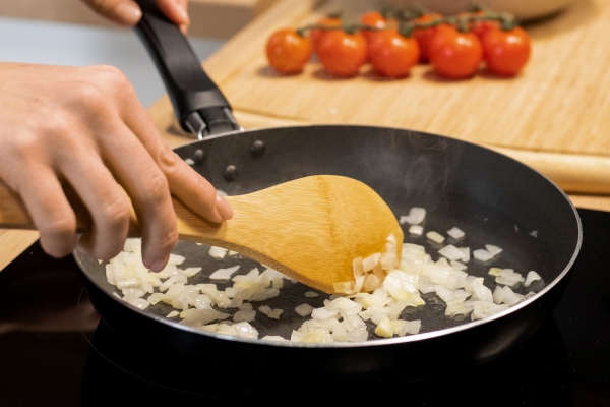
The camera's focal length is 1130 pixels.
estimated depth of point (x=47, y=97) (centimetres)	49.0
range to point (x=439, y=4) (centimetres)	89.6
farthest of the bunch of tomatoes on the vine at (x=405, y=45) and the pan rim at (x=374, y=340)	bunch of tomatoes on the vine
the red tomato at (x=455, y=53) z distance from camera (centimetres)	80.8
the tomato stem at (x=413, y=24) z distance from camera (centimetres)	83.7
real distance the red tomato at (x=455, y=53) to the bunch of tomatoes on the vine at (x=405, y=45) (centimetres)	3.8
point (x=344, y=131) camera distance (centimetres)	69.0
lens-to-point (x=206, y=167) distance (centimetres)	67.4
